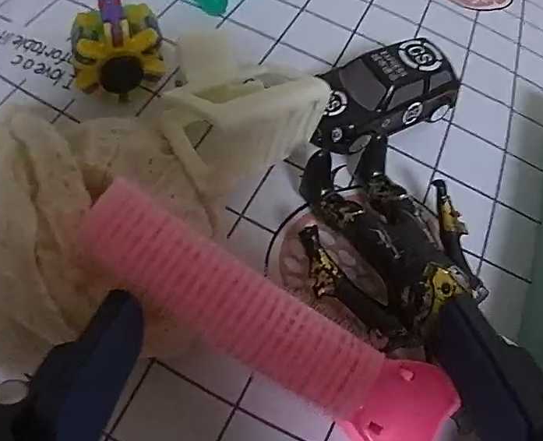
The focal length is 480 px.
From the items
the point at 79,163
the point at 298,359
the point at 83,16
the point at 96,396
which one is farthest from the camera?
the point at 83,16

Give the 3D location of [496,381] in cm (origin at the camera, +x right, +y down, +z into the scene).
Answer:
(4.1, 3.1, 7.8)

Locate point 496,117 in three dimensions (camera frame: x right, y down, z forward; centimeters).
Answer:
(10.7, -4.7, 20.7)

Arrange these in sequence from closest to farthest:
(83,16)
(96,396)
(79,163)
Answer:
(96,396) < (79,163) < (83,16)

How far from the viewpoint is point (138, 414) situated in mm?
135

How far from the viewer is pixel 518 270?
17.0 centimetres

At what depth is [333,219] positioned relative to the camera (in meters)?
0.155

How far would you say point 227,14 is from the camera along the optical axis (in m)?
0.219

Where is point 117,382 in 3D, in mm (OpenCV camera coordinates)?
(-32, 35, 94)

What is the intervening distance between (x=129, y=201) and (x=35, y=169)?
3.4 centimetres

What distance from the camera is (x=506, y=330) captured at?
0.519 ft

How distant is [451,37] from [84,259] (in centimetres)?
21.5

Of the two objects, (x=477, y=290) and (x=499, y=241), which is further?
(x=499, y=241)

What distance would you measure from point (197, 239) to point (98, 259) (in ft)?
0.080

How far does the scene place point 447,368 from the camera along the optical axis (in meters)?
0.101

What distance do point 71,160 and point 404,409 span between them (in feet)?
0.369

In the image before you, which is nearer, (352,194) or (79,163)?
(79,163)

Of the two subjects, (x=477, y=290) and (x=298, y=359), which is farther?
(x=477, y=290)

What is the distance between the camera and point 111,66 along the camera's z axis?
16.4cm

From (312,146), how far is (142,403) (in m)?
0.114

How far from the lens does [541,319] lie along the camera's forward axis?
144 millimetres

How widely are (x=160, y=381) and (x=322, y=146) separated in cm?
10.2

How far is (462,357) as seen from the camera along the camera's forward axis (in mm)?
94
